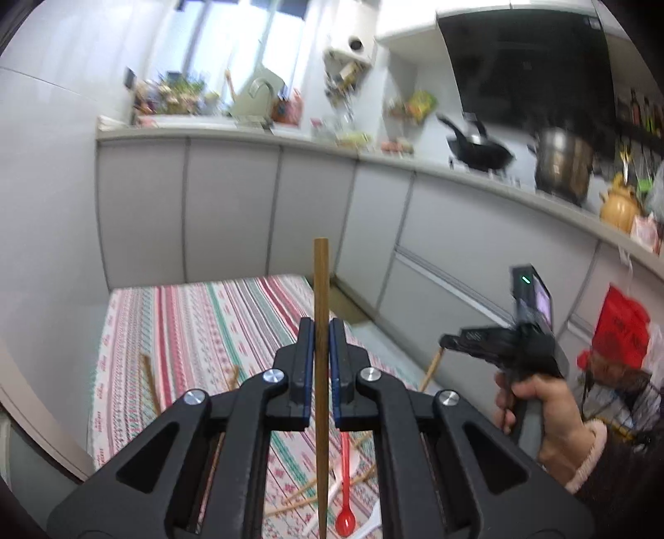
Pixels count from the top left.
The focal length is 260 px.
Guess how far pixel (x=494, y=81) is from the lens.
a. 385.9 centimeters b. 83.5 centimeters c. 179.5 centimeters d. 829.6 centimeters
b. 83.5 centimeters
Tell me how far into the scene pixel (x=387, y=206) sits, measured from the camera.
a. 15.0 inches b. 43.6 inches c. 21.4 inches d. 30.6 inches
b. 43.6 inches
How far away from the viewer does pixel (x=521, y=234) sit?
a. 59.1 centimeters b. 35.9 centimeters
a. 59.1 centimeters
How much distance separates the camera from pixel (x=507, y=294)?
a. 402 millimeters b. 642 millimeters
b. 642 millimeters
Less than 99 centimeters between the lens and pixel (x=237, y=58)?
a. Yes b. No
b. No
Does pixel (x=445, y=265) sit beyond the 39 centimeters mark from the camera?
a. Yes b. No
a. Yes
